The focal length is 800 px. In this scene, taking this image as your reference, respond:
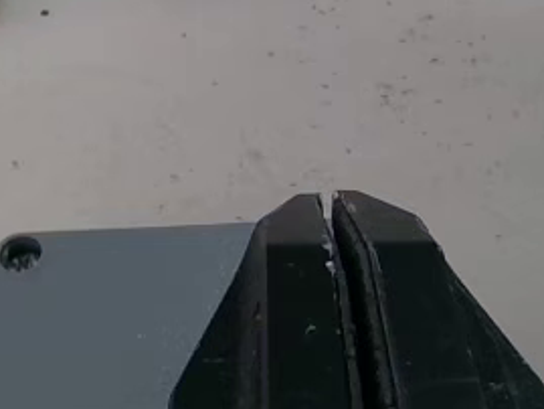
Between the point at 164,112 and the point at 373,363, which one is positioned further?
the point at 164,112

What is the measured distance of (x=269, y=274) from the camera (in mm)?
73

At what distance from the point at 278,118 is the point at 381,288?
159 mm

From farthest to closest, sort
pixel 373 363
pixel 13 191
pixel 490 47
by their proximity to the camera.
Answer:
pixel 490 47 > pixel 13 191 > pixel 373 363

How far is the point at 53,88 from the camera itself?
23.6 centimetres

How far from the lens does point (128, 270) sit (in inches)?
5.35

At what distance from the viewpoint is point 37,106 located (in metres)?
0.231

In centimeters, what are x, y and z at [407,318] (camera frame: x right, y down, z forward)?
(1.2, 1.0, 7.0)

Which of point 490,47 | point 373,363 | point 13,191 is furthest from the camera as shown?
point 490,47

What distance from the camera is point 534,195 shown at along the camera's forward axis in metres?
0.211

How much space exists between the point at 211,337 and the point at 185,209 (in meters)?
0.140

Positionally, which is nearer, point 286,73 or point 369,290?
point 369,290

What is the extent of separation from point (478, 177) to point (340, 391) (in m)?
0.160

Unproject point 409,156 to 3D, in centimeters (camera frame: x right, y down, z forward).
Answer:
(3.8, -1.3, 21.9)

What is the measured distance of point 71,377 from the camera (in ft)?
0.398

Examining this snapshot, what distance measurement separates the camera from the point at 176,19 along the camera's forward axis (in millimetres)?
253

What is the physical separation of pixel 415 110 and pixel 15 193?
4.51 inches

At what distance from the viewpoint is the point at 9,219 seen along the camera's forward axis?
0.207 meters

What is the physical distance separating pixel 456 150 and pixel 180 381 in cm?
16.7

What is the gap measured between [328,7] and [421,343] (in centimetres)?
20.3

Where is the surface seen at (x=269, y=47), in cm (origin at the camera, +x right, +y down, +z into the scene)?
(-0.1, -4.9, 24.5)

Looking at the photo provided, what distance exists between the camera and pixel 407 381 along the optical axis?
0.064 m
